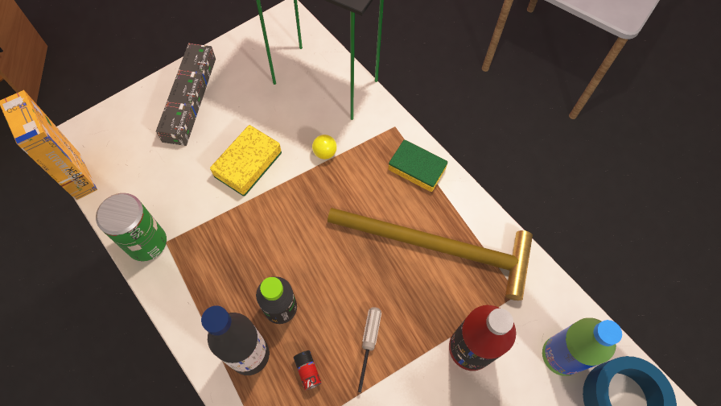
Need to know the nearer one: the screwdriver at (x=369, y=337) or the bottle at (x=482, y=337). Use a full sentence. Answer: Comparing the screwdriver at (x=369, y=337) and the bottle at (x=482, y=337), the smaller distance from the camera belongs to the bottle.
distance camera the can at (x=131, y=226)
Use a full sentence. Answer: The can at (x=131, y=226) sits 0.77 m from the camera.
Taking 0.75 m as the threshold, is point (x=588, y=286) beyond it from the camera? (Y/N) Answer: Y
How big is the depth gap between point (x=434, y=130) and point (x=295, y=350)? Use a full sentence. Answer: The camera's distance to point (x=434, y=130) is greater than its distance to point (x=295, y=350) by 1.20 m.
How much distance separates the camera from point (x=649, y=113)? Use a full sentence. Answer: Measured from the camera, point (x=649, y=113) is 2.07 m away.
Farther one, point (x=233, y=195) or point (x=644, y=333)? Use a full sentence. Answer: When point (x=233, y=195) and point (x=644, y=333) are compared by camera distance, the farther is point (x=644, y=333).
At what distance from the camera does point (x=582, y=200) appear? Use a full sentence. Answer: Seen from the camera, point (x=582, y=200) lies at a depth of 1.91 m.
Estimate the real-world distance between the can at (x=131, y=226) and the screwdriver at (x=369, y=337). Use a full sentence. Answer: The real-world distance between the can at (x=131, y=226) and the screwdriver at (x=369, y=337) is approximately 0.38 m.
